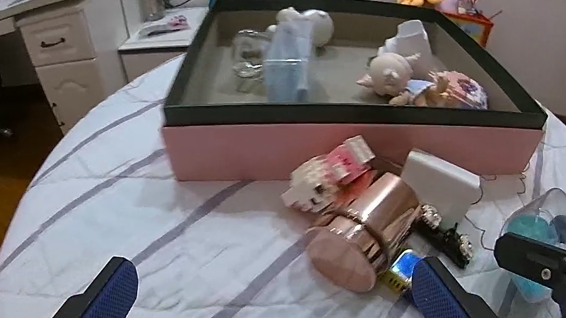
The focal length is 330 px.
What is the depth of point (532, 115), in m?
0.189
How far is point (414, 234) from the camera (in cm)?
19.1
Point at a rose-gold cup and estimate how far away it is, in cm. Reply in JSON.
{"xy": [355, 242], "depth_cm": 14.6}
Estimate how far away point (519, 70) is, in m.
1.321
